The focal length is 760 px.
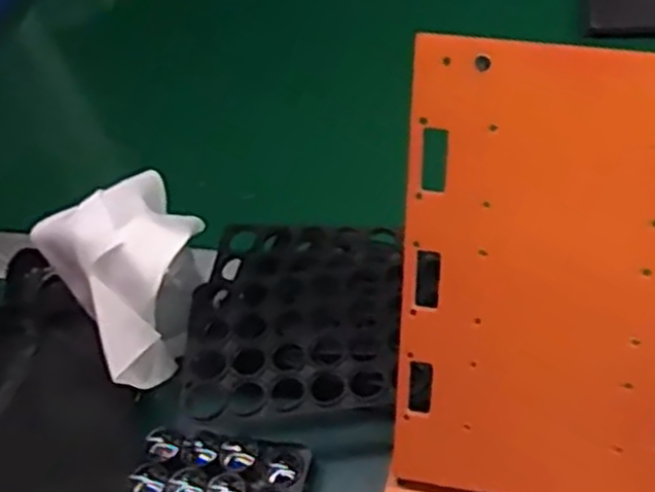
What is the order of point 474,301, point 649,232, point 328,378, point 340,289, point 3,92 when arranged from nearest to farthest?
point 649,232 < point 474,301 < point 328,378 < point 340,289 < point 3,92

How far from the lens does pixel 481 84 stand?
352 mm

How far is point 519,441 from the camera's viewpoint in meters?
0.384

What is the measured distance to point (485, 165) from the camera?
1.177 feet

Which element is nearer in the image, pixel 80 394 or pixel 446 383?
pixel 446 383

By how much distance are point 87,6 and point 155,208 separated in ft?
1.726

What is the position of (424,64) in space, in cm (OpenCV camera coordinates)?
(4.7, -8.4, 35.9)

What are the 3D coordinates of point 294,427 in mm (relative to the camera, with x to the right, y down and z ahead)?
(-19, 116, 488)

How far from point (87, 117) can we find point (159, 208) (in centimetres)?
57.6

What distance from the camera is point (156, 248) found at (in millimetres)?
477

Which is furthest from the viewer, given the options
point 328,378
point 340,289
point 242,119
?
point 242,119

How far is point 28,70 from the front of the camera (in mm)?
936

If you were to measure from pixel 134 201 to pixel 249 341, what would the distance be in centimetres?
10.6

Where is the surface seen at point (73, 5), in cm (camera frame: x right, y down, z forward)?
(-26.5, -25.8, 93.0)

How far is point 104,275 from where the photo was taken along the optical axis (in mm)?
472

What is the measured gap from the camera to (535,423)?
1.244ft

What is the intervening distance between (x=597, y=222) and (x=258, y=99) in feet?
2.555

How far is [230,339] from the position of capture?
480 mm

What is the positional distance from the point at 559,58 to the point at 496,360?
151mm

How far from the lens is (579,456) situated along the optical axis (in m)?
0.373

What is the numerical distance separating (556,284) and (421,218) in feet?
0.246

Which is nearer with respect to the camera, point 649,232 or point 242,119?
point 649,232

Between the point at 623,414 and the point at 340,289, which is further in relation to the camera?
the point at 340,289
